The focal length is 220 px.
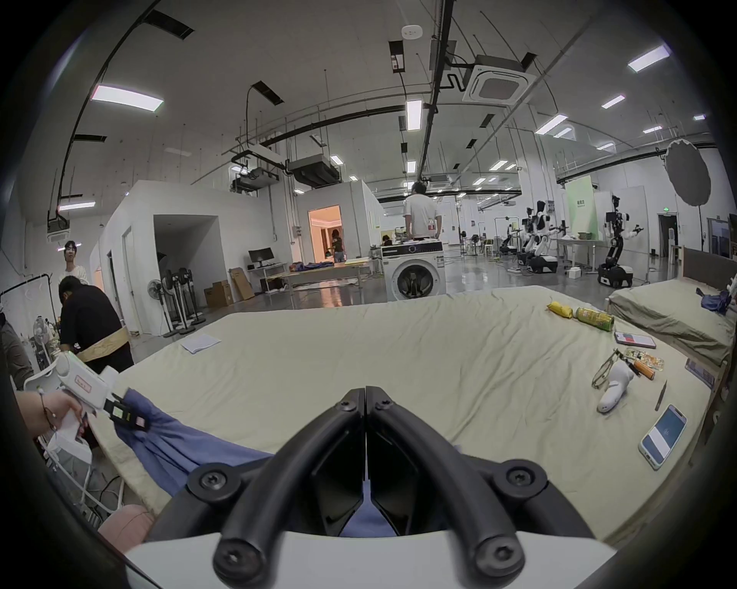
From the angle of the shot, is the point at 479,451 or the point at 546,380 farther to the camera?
the point at 546,380

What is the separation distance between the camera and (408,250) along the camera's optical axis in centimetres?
198.0

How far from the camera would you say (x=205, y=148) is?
480.9 centimetres

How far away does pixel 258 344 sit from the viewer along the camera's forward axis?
2.508 ft

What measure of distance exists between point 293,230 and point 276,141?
300.9cm

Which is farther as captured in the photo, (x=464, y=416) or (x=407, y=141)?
(x=407, y=141)

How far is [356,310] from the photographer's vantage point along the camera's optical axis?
3.515ft

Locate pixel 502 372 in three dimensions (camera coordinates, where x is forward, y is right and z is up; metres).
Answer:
(0.418, 0.304, -0.177)

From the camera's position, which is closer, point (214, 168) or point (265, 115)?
point (265, 115)

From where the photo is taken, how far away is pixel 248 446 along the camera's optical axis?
300 mm

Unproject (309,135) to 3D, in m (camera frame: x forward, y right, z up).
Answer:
(6.141, -2.062, 5.563)

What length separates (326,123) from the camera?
364.2cm

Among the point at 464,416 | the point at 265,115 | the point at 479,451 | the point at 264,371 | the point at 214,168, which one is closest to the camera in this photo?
the point at 479,451

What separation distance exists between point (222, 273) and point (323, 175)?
389.6 cm

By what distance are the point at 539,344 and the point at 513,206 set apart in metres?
8.721

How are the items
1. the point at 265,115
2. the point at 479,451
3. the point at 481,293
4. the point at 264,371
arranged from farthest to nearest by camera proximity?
the point at 265,115 → the point at 481,293 → the point at 264,371 → the point at 479,451

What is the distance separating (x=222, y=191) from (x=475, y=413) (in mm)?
6551

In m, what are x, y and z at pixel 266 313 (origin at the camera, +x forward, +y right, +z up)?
(1.212, -0.612, -0.113)

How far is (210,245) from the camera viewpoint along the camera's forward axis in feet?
15.178

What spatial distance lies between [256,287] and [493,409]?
644.7 centimetres

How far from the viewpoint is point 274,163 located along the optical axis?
15.540 feet

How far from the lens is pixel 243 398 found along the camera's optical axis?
44.2 cm

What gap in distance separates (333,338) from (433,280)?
1487 mm
